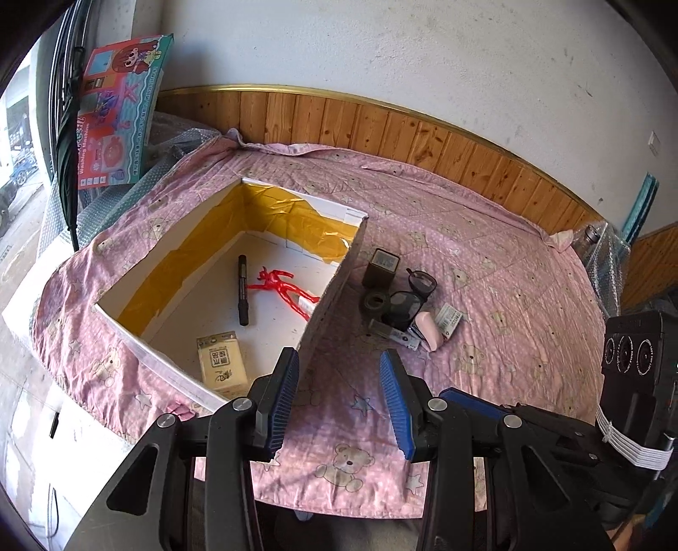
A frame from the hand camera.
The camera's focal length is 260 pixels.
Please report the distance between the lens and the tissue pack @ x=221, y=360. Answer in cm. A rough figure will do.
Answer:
around 28 cm
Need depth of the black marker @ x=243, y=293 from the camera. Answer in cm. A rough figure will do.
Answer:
around 37 cm
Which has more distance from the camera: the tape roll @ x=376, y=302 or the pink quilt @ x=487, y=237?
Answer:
the pink quilt
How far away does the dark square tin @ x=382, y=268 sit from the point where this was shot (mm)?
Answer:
around 408 mm
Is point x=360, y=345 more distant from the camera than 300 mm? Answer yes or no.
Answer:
yes
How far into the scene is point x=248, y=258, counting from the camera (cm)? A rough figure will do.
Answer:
around 43 cm
